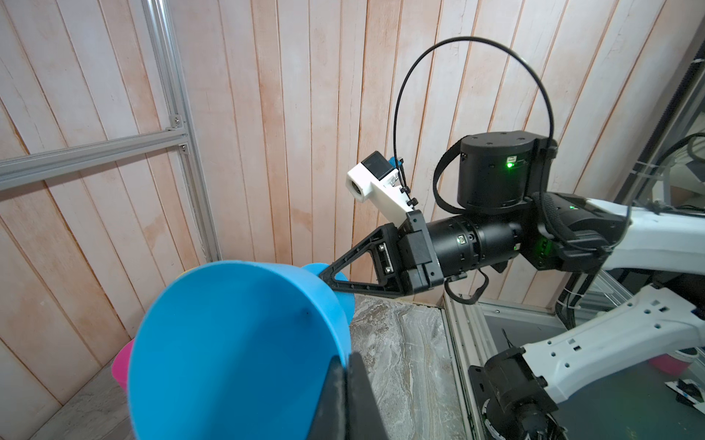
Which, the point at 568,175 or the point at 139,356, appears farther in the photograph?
the point at 568,175

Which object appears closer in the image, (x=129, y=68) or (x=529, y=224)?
(x=529, y=224)

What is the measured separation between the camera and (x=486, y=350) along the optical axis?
572 millimetres

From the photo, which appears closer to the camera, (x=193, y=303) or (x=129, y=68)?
(x=193, y=303)

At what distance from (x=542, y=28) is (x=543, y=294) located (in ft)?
1.919

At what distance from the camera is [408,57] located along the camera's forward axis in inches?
20.82

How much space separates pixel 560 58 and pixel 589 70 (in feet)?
0.188

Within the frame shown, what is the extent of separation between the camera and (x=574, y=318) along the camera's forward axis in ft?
2.143

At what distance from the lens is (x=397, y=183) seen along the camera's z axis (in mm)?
313

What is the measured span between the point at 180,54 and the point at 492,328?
3.205 ft

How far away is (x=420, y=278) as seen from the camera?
0.210 meters

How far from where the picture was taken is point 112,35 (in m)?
0.471

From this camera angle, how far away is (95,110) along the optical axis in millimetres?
456

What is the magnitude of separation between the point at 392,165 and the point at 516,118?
42.5 cm

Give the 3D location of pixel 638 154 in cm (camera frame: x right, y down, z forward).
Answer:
(59.3, -12.7, 53.7)

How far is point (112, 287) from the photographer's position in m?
0.509

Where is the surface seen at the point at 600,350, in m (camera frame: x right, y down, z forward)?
(0.343, 0.168, 0.349)
